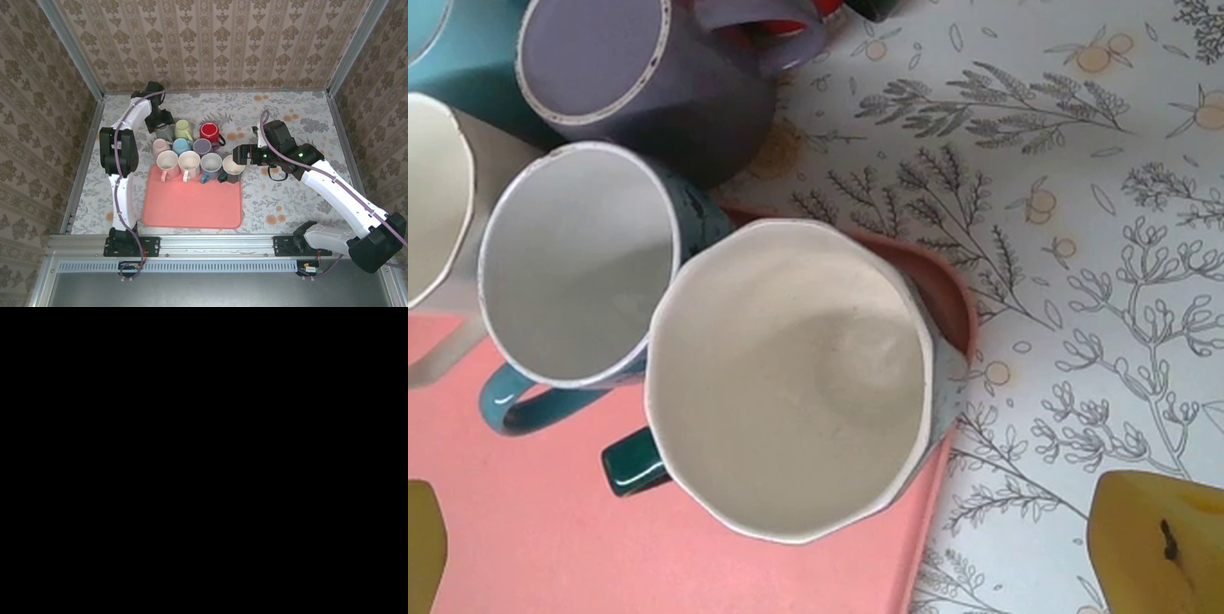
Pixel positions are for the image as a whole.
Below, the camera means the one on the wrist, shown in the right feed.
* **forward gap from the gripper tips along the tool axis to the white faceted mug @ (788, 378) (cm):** 13.2
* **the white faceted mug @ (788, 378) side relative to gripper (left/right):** right
